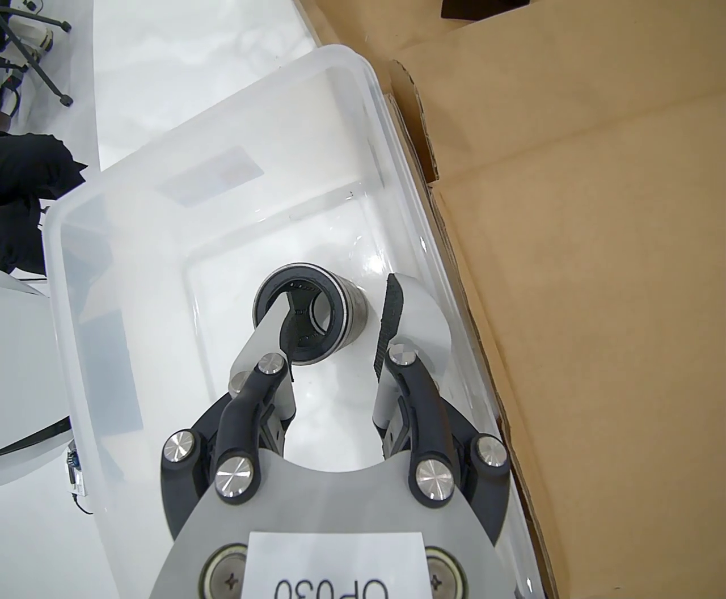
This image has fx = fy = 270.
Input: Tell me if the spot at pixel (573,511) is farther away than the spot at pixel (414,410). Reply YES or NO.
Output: YES
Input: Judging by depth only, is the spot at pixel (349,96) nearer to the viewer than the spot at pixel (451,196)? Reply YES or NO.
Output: YES
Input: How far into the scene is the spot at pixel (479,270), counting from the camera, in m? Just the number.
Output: 0.130
